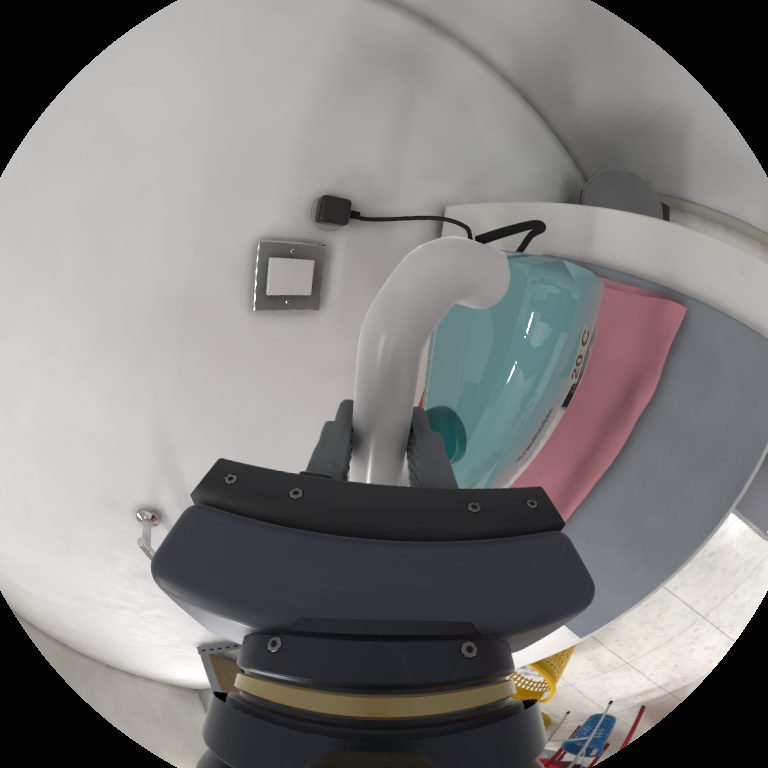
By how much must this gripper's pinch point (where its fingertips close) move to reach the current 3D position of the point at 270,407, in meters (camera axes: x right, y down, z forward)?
(-0.159, 0.013, 0.185)

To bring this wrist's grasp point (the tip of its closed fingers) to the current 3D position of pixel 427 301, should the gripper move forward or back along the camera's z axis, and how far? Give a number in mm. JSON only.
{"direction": "back", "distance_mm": 63}

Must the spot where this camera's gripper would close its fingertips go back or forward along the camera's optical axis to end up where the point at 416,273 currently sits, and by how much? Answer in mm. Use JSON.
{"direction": "back", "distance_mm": 64}

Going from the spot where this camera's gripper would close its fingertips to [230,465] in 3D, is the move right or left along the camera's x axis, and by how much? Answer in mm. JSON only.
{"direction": "left", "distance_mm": 47}

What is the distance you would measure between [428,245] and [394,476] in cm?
11.5

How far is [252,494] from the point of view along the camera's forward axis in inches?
2.41

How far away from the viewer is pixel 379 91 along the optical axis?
0.209 metres

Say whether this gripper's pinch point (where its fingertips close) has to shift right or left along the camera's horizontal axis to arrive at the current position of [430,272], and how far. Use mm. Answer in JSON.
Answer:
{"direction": "right", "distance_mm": 20}

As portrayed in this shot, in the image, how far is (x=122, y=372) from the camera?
0.684 feet

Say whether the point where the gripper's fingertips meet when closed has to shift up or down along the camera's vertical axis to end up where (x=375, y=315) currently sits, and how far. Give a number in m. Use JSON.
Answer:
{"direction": "up", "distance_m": 0.048}

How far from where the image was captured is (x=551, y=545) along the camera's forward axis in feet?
0.167

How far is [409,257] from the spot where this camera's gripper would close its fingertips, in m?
0.096

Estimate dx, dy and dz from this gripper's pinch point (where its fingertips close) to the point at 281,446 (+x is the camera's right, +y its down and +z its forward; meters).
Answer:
(-0.159, 0.077, 0.220)

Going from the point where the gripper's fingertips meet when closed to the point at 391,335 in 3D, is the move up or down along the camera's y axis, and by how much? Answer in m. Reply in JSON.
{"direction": "up", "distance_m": 0.040}

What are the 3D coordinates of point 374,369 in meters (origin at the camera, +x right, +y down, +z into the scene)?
(-0.004, -0.006, 0.108)

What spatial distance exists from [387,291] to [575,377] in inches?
4.94

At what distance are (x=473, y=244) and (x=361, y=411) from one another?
94mm

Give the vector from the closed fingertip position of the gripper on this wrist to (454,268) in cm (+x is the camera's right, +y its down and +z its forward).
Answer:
(3.1, -6.9, -6.3)

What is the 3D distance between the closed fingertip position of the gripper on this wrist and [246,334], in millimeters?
227

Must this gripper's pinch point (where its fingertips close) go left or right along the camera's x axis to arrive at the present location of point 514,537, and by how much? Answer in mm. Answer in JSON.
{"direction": "right", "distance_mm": 37}
